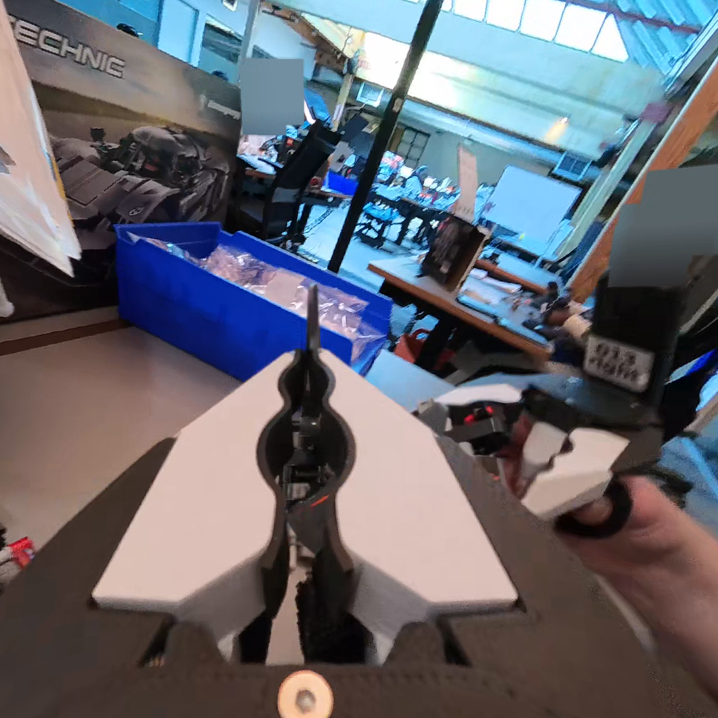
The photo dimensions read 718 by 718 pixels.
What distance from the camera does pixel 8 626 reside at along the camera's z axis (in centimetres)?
5.1

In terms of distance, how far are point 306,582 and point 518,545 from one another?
0.093 m

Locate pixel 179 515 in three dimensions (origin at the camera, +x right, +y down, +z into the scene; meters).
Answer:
(-0.032, 0.028, 0.071)

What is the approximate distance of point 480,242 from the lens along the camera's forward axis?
181.0cm

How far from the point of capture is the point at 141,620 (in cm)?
5.4

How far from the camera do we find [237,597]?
63 millimetres

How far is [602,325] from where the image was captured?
304 mm

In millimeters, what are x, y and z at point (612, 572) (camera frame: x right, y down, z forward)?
(170, 149, 311)

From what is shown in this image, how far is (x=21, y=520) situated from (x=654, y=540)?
384 mm

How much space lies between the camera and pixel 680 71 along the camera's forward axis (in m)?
5.040

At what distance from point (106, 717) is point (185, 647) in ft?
0.038

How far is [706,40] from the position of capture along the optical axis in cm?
458.1

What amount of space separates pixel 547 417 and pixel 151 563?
28.0cm

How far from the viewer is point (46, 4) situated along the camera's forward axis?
0.337 metres

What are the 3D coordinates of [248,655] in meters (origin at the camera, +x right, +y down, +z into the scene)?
(-0.061, 0.161, 0.215)

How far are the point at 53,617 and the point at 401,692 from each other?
0.048 m

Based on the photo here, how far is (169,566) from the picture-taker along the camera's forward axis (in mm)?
62
